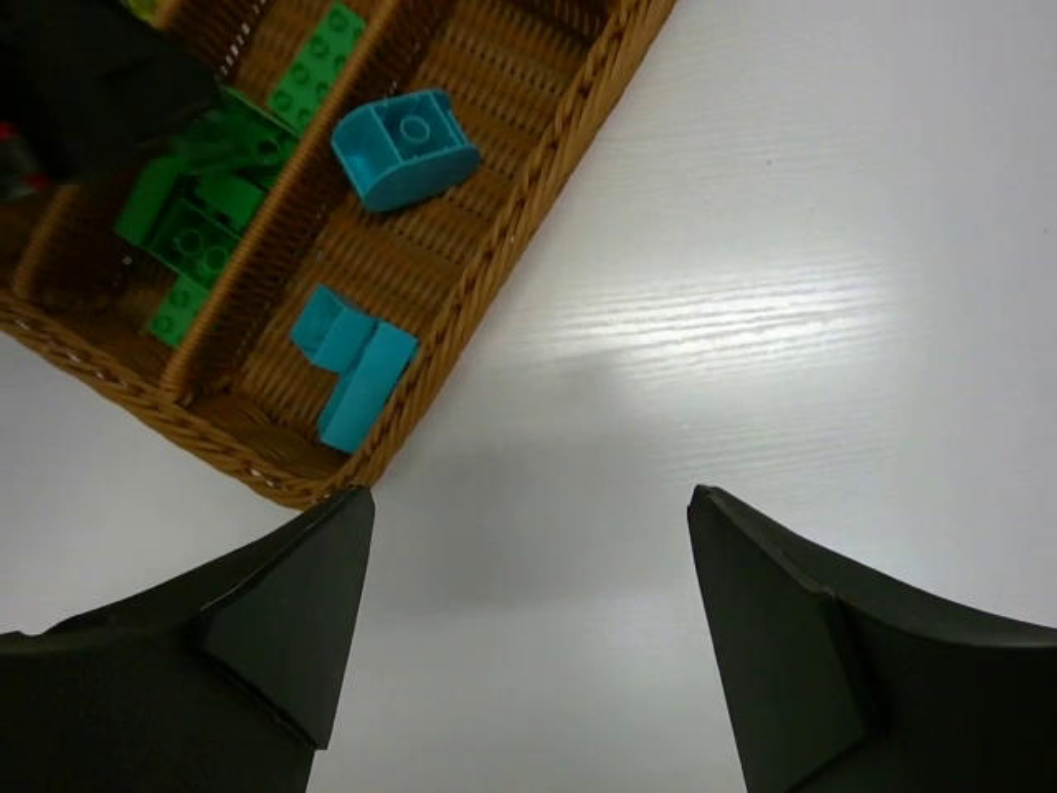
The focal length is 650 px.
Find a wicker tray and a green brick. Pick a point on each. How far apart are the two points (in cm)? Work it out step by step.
Wicker tray: at (534, 73), depth ≈ 32.8 cm
Green brick: at (185, 298), depth ≈ 33.3 cm
Offset across the image ≈ 21.3 cm
Depth offset = 33.3 - 32.8 = 0.5 cm
Total distance = √(offset across the image² + depth offset²) = √(21.3² + 0.5²) = 21.3 cm
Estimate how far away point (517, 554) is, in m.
0.35
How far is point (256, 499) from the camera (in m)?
0.36
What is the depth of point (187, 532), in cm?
36.3
